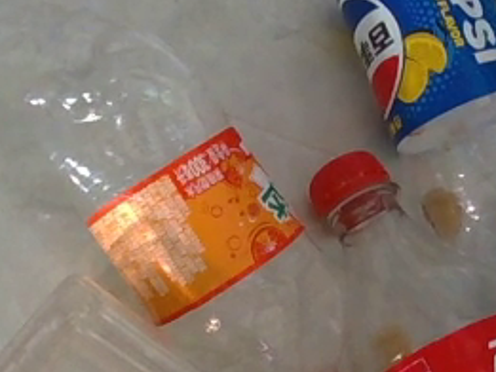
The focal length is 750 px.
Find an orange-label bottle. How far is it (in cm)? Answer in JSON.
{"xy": [196, 226], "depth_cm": 22.3}
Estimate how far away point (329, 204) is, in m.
0.273
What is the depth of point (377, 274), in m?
0.279
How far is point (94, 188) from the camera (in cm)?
22.8
